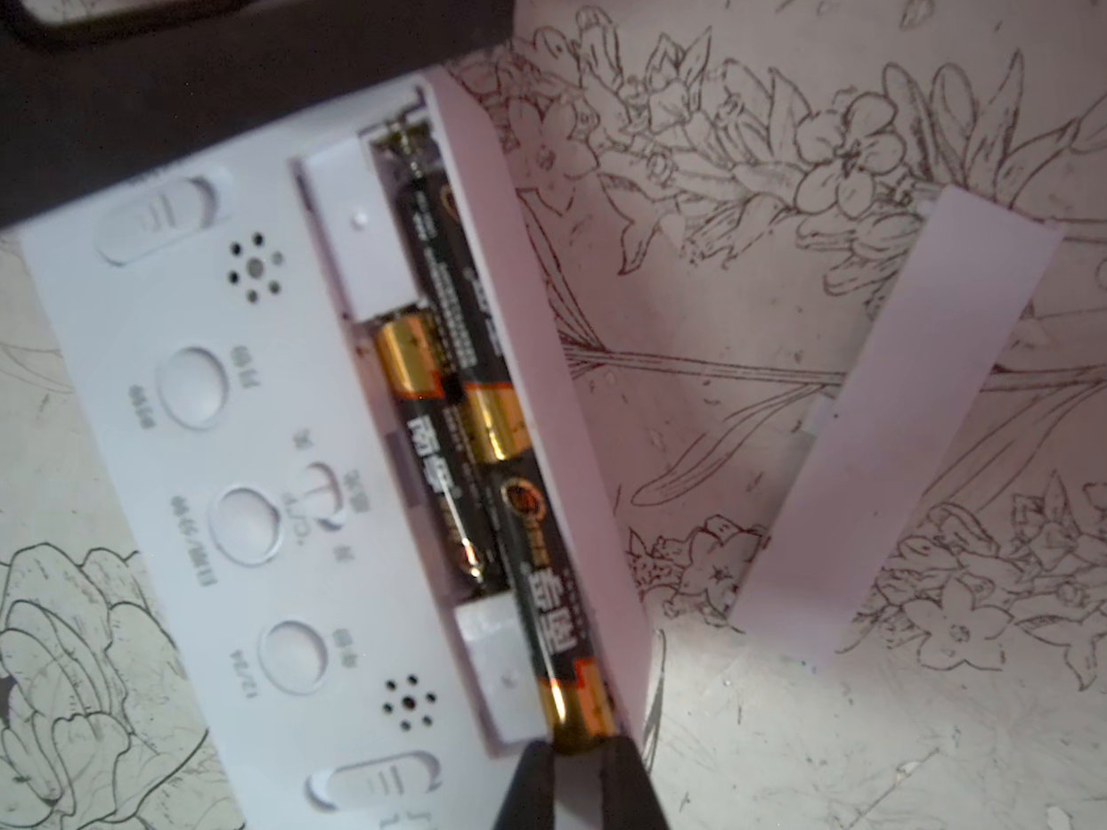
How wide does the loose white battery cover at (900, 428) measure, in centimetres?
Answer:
2.5 centimetres
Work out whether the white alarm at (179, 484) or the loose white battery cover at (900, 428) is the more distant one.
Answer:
the loose white battery cover
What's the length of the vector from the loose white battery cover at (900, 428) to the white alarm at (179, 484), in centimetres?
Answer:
13.7 centimetres
